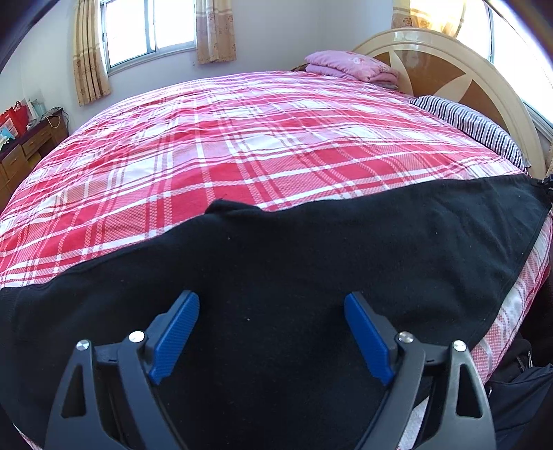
Relative to pixel 238,199, the folded pink blanket seen at 349,65 is further back by 69 cm.
Between pixel 419,278 and pixel 236,375, the distance is 12 cm.
From where the picture was taken, pixel 368,310 is about 8 cm away.
